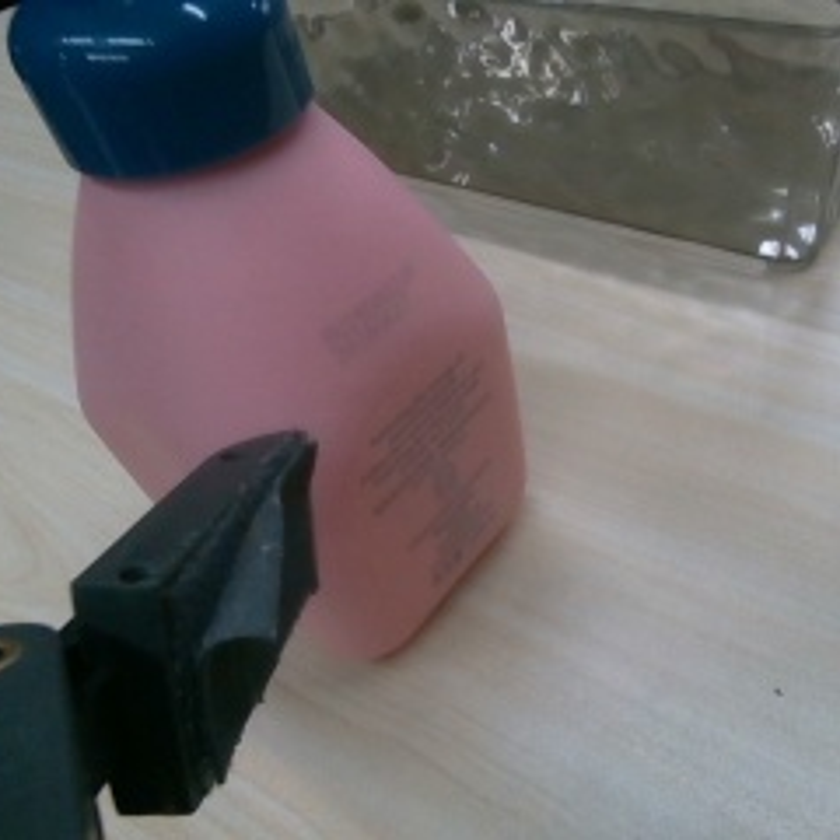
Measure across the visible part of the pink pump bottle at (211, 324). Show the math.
True span: about 6.7 cm
Endpoints: (89, 414), (400, 187)
Span in the image = sqrt((400 - 89)^2 + (414 - 187)^2) = 385 px
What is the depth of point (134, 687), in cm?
6.5
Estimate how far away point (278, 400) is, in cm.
11.9
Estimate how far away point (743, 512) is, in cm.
19.1
